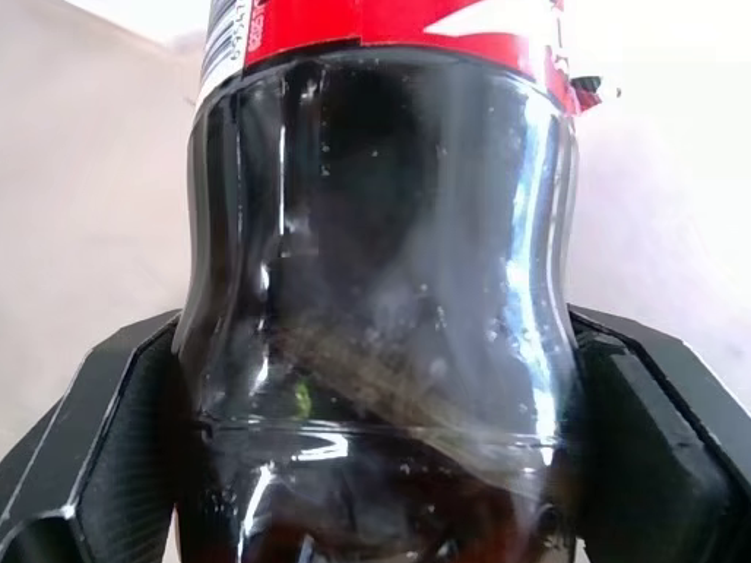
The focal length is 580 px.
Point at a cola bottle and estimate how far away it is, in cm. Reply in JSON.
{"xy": [379, 440], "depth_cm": 6.3}
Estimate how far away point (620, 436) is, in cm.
6.9
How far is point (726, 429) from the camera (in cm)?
6.1
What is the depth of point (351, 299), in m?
0.067
